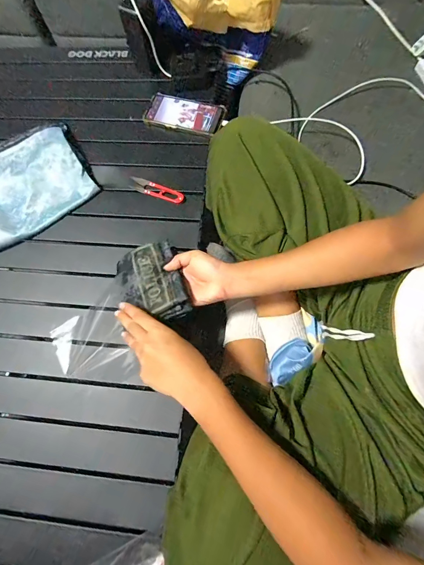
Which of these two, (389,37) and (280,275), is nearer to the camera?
(280,275)

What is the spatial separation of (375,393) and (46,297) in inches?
20.26

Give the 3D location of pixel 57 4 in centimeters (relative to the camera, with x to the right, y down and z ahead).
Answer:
(-53.1, -95.6, 90.9)

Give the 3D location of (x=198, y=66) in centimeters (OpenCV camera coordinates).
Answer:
(-3.2, -49.0, 62.5)

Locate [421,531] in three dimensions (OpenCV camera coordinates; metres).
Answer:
(0.230, 0.272, 0.357)

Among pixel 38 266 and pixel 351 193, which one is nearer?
pixel 351 193

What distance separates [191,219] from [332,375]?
344 millimetres

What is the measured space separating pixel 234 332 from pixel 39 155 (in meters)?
0.51

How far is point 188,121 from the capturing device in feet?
1.93

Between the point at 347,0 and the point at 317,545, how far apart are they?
45.15 inches

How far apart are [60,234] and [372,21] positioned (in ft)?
3.10

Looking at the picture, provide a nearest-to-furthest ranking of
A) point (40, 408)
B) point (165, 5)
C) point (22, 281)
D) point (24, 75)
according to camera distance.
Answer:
point (40, 408)
point (22, 281)
point (165, 5)
point (24, 75)

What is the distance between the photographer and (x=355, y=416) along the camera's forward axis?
0.40 meters

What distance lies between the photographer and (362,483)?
1.182 feet

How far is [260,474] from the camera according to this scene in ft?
1.00

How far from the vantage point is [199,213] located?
0.54 m

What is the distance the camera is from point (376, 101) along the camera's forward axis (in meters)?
0.63

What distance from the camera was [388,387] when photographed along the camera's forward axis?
0.39 metres

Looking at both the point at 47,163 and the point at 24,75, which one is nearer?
the point at 47,163

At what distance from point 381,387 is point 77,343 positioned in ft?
1.46

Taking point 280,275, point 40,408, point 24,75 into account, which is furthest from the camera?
point 24,75

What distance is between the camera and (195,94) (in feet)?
2.07

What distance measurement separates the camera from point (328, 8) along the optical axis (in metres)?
0.75
